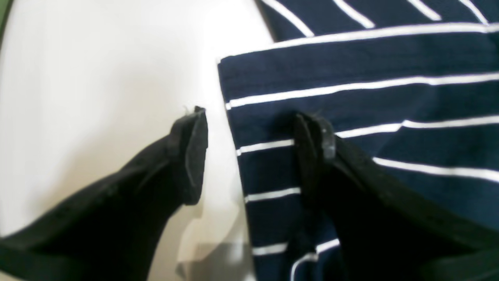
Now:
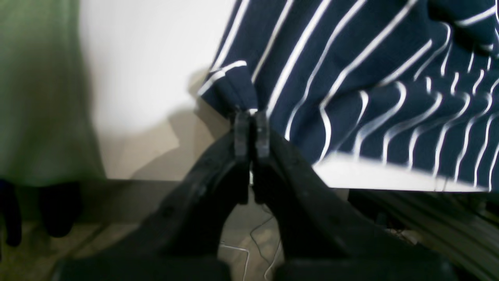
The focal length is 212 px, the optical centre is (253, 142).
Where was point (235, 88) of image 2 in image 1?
moved
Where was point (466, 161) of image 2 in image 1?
out of view
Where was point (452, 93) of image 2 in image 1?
out of view
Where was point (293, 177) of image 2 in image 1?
on the gripper
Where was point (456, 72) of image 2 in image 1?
out of view
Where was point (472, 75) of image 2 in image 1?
out of view
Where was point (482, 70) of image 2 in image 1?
out of view
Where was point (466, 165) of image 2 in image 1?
out of view
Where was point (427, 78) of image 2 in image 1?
out of view
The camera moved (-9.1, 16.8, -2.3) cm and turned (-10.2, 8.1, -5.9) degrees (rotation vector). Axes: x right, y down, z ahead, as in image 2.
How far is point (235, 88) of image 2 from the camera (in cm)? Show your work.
Same point in image 1: it moved, so can't triangulate
Depth by eye ≈ 13.3 cm
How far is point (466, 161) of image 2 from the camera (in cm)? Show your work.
Same point in image 1: out of view, so can't triangulate
Depth by eye ≈ 19.6 cm
